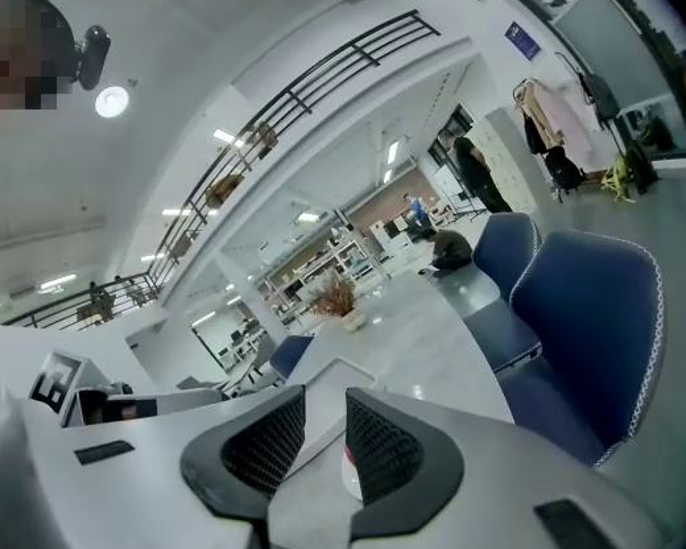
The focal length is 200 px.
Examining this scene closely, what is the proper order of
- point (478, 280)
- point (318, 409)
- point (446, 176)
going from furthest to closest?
point (446, 176) → point (478, 280) → point (318, 409)

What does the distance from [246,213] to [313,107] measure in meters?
1.918

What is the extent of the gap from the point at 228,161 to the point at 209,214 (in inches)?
43.66

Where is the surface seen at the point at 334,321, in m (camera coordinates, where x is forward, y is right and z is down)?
(1.130, -0.047, 0.271)

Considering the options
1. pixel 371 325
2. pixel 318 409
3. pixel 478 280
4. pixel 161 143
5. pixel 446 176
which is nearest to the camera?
pixel 318 409

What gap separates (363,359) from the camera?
56.8cm

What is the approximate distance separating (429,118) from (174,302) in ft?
23.687

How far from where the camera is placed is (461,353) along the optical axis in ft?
1.184

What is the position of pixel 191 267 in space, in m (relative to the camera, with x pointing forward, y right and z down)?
(3.228, -2.884, -0.190)

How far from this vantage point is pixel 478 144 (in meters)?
3.002

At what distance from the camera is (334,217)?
9.414 feet

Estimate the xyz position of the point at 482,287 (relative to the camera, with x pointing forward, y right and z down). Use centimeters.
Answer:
(179.1, 137.7, 10.1)

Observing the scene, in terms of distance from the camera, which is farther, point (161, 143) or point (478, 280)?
point (161, 143)

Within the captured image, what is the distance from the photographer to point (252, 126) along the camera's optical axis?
2.686m

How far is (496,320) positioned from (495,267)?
23.0 centimetres

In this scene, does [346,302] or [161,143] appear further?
[161,143]

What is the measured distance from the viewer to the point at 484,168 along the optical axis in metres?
2.045

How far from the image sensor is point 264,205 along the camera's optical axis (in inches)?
118.12

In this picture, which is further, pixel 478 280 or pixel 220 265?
pixel 220 265

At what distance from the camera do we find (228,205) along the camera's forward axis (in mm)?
2757

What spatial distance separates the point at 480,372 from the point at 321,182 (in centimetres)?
434.5

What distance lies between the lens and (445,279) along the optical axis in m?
2.483

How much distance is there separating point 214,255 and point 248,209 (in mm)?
1096
